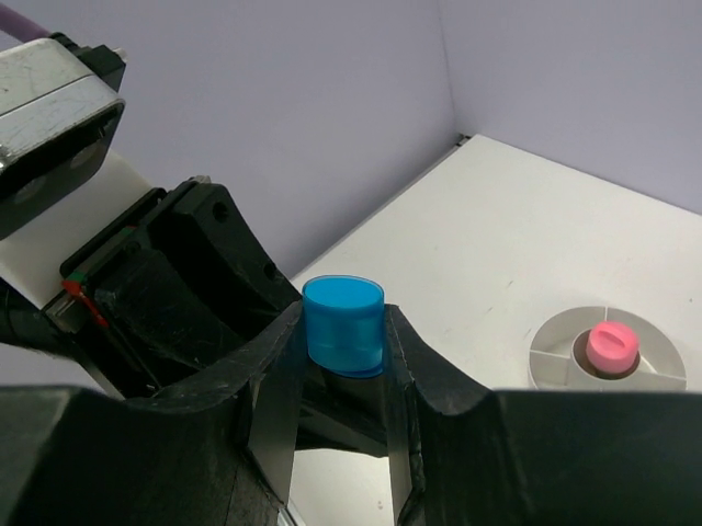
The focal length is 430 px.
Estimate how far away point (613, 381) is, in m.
0.41
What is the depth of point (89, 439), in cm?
3.8
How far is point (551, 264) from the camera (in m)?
0.66
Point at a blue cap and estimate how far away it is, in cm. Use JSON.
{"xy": [344, 306], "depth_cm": 13.2}
